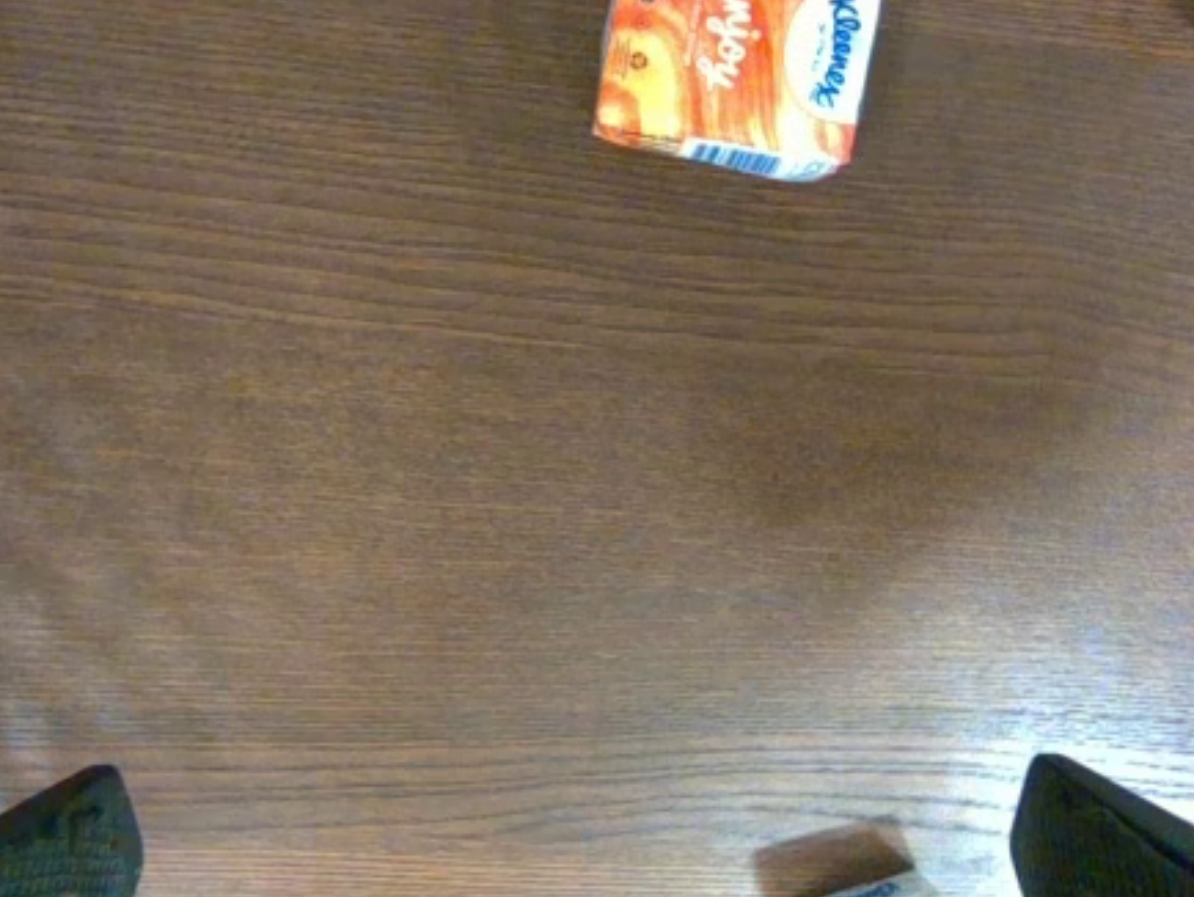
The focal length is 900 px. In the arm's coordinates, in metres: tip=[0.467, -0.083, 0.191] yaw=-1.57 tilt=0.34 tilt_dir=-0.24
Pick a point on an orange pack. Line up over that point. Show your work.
Orange pack: pixel (735, 70)
Going straight down, the gripper lands at: (528, 520)
Gap right in the picture ≈ 0.057 m
Gap up in the picture ≈ 0.132 m
Picture right, in the arm's axes = (cos(yaw), sin(yaw)) = (cos(-1.57), sin(-1.57)) = (0.001, -1.000)
Picture up, in the arm's axes = (-sin(yaw), cos(yaw)) = (1.000, 0.001)
Move = gap right * picture right + gap up * picture up = 0.057 * (0.001, -1.000) + 0.132 * (1.000, 0.001) = (0.132, -0.057) m
New position = tip + move = (0.467, -0.083) + (0.132, -0.057) = (0.599, -0.140) m
Length of the move = sqrt(0.132^2 + (-0.057)^2) = 0.144 m
Lined up before the move (within 0.02 m)? 0.144 >= 0.02, so no
